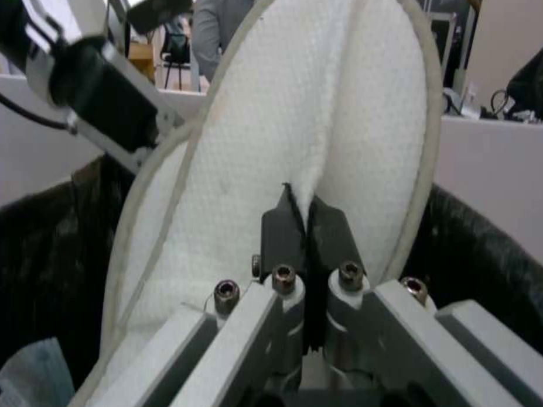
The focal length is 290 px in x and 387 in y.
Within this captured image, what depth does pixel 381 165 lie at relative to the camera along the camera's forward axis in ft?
0.428

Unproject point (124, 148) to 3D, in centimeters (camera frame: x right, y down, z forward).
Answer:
(-8.9, -2.5, 17.2)

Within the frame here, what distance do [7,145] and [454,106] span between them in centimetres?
108.4

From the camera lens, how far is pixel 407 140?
13.0 cm

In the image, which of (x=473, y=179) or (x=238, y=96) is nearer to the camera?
(x=238, y=96)

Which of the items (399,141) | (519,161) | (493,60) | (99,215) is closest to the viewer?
(399,141)

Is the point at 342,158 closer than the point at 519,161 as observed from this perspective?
Yes

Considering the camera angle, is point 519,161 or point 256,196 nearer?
point 256,196

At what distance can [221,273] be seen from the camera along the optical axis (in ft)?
0.444

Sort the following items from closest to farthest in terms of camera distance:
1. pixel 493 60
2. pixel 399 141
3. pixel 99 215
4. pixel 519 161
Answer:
pixel 399 141 → pixel 99 215 → pixel 519 161 → pixel 493 60

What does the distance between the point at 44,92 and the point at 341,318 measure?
0.603ft

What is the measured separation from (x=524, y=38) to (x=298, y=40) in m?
1.413

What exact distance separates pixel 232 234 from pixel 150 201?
55 millimetres

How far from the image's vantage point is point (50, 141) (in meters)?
0.467

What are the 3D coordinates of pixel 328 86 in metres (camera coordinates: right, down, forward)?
(0.025, -0.039, 0.127)

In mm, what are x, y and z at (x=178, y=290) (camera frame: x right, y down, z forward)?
(-44, 31, 135)

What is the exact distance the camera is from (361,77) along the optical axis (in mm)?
136

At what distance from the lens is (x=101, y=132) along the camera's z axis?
0.538 ft

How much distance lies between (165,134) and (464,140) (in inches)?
16.78

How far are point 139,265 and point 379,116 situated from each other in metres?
0.135

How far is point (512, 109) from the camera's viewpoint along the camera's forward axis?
854 millimetres

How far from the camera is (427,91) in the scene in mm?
131

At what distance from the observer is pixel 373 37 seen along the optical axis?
13.9 centimetres
